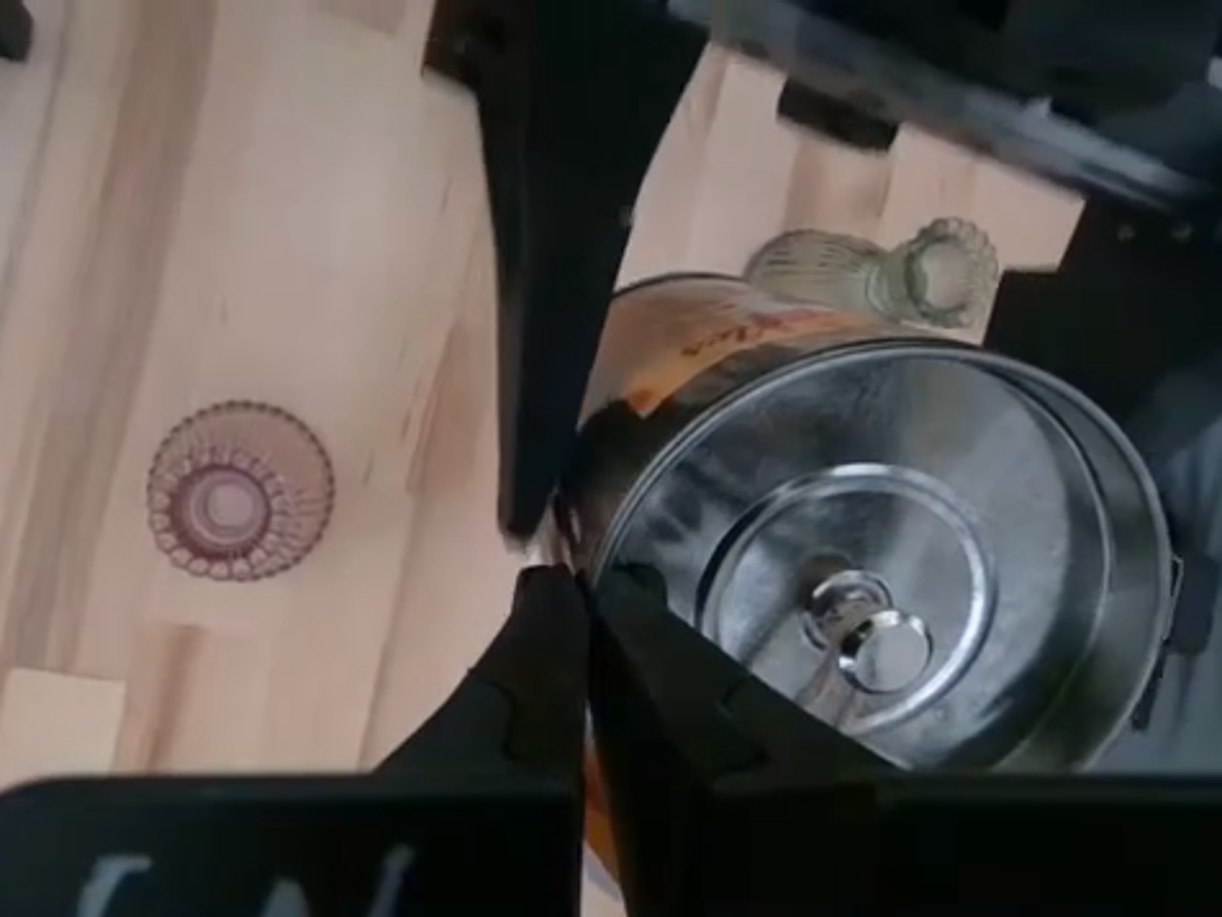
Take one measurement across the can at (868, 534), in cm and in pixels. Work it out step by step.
Physical size ≈ 8.9 cm
Edges: (578, 449), (1166, 623)
Size in the image = √((1166 - 578)² + (623 - 449)²) = 613 px
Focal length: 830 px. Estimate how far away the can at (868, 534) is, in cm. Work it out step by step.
Distance from the camera = focal length × physical size / size in the image = 830 × 8.9 / 613 = 12.1 cm
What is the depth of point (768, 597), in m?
0.112
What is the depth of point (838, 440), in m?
0.107
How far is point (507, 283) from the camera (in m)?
0.115
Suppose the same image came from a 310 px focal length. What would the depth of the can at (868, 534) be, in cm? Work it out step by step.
Distance from the camera = focal length × physical size / size in the image = 310 × 8.9 / 613 = 4.5 cm
